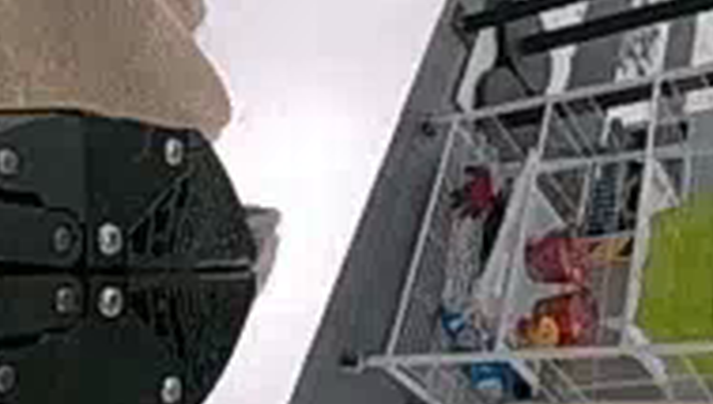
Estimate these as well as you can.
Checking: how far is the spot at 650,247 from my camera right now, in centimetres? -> 159.4 cm.
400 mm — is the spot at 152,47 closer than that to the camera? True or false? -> False.
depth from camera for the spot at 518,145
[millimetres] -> 2489 mm.
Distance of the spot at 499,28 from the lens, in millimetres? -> 2575 mm.
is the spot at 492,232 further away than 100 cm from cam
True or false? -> True.
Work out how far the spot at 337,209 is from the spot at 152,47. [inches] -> 7.5 in.
